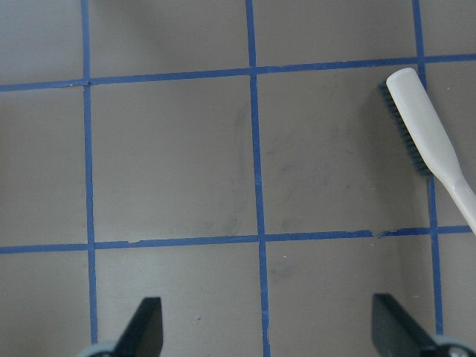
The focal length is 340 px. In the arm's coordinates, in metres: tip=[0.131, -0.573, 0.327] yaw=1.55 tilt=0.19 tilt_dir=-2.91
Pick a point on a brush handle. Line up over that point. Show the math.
Brush handle: pixel (462, 193)
Where the gripper would land: (261, 240)
Error right in the picture ≈ 0.247 m
Error up in the picture ≈ 0.058 m
Picture right, in the arm's axes = (cos(yaw), sin(yaw)) = (cos(1.55), sin(1.55)) = (0.021, 1.000)
Picture up, in the arm's axes = (-sin(yaw), cos(yaw)) = (-1.000, 0.021)
Move = error right · picture right + error up · picture up = 0.247 · (0.021, 1.000) + 0.058 · (-1.000, 0.021) = (-0.053, 0.248) m
Target = tip + move = (0.131, -0.573) + (-0.053, 0.248) = (0.078, -0.325) m
Length of the move = √((-0.053)² + 0.248²) = 0.254 m
Lined up before moving (within 0.02 m)? 0.254 ≥ 0.02, so no
